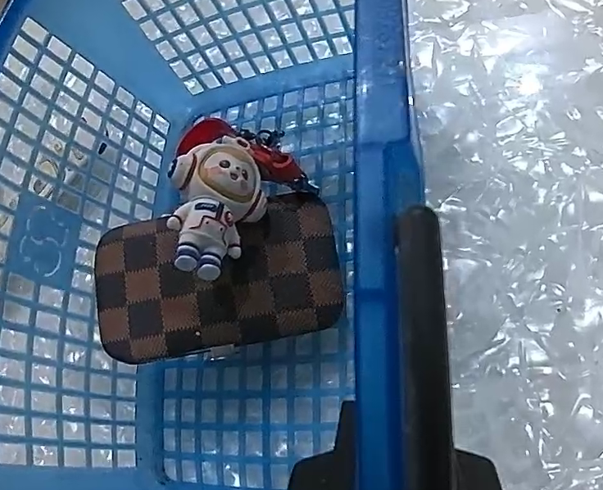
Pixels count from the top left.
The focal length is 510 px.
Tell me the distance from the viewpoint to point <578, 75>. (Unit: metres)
Close to 0.241 metres.
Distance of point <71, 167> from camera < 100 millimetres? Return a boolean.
false
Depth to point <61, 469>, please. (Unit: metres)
About 0.185 metres.
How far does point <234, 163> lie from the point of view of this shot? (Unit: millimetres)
Depth: 200 millimetres.
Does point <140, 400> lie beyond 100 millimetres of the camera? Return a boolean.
true
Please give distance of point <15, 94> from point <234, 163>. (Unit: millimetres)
My estimate is 123 millimetres.
